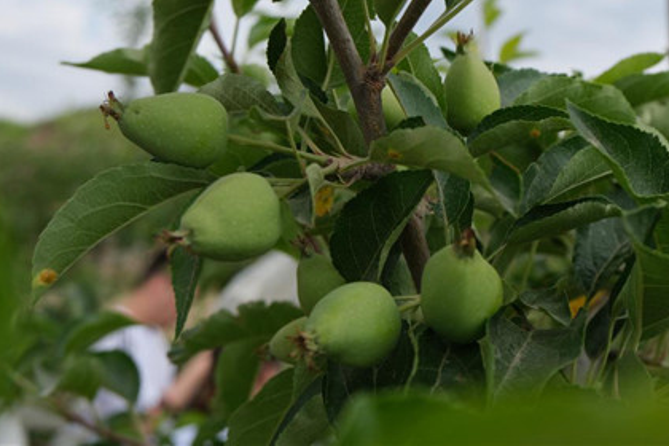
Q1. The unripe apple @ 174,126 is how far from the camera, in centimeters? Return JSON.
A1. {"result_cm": 43.4}

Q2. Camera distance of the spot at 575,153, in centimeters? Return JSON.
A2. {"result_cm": 46.5}

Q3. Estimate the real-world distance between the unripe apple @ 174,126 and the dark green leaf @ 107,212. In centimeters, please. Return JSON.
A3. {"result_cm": 5.2}

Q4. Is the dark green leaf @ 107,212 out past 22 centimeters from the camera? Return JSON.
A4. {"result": true}

